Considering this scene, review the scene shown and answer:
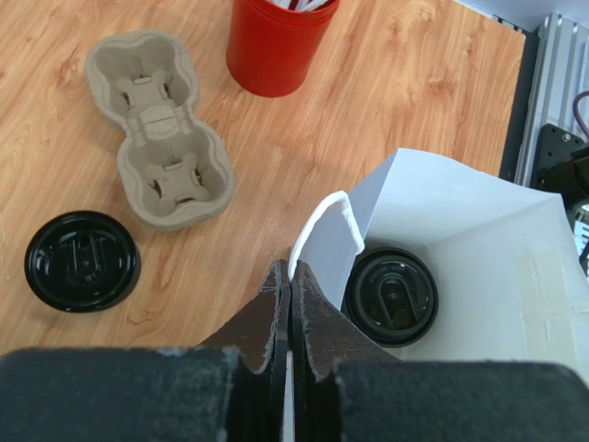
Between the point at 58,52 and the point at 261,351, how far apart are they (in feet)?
1.755

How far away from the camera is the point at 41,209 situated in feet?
1.435

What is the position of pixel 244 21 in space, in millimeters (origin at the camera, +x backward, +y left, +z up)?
(-423, 51, 202)

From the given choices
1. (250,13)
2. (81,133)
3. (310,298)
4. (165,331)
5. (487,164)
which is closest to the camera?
(310,298)

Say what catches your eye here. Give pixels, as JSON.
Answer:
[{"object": "white paper bag", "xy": [476, 226]}, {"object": "takeout coffee", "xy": [391, 296]}]

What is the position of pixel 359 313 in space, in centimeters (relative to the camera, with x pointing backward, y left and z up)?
(-35.5, -5.4, -7.8)

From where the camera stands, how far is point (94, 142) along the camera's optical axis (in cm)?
46.6

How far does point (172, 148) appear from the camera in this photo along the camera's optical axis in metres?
0.441

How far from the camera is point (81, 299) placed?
36.3 centimetres

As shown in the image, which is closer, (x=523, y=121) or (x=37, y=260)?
(x=37, y=260)

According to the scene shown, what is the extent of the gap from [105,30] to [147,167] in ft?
0.643

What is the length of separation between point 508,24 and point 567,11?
9.2 cm

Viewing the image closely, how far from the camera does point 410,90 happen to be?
58.1 cm

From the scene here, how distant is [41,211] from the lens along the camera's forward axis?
0.437m

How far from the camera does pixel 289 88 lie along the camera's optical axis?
51.9 centimetres

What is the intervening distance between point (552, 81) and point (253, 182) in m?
0.501

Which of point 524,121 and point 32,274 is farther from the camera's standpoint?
point 524,121

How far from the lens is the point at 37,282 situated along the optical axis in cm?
35.0
